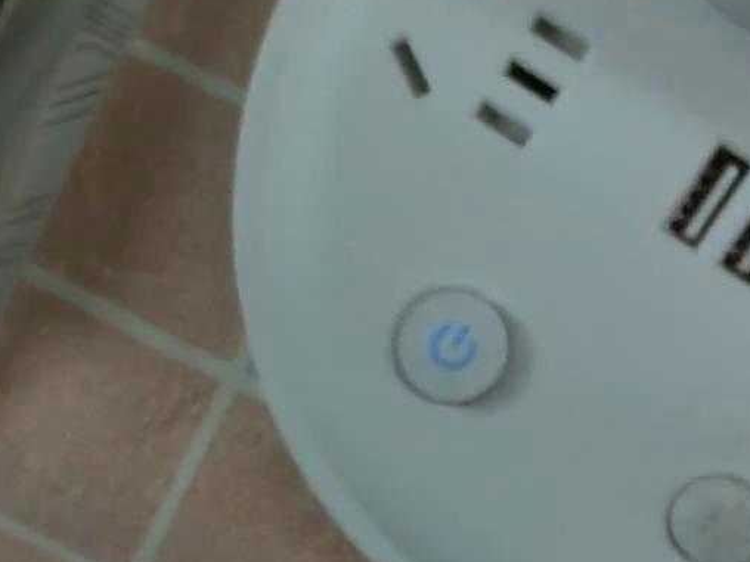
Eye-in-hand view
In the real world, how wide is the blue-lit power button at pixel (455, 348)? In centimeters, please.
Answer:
1.5 cm.
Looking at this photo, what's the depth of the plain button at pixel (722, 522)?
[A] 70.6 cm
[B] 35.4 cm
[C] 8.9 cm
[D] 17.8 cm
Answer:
[D] 17.8 cm
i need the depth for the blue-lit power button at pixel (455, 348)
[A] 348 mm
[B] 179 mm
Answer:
[B] 179 mm
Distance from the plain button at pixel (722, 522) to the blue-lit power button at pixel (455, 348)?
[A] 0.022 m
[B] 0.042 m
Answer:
[B] 0.042 m
